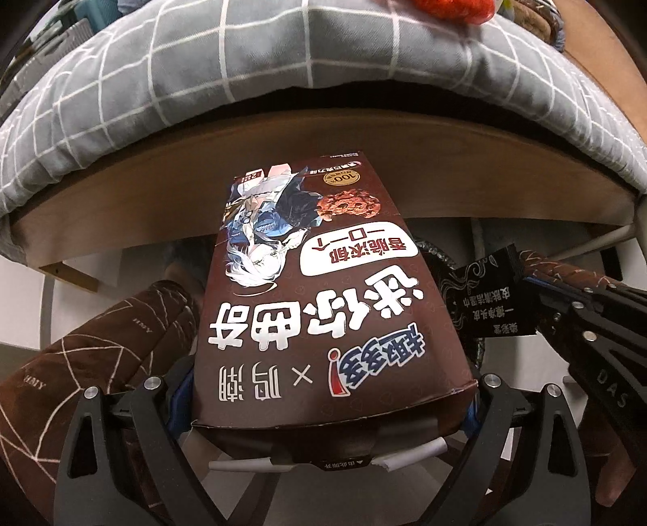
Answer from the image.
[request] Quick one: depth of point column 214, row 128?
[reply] 15.8 cm
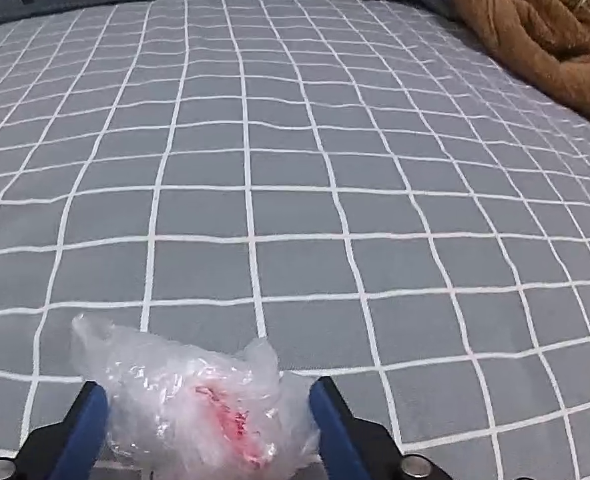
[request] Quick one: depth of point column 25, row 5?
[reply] 43.4 cm
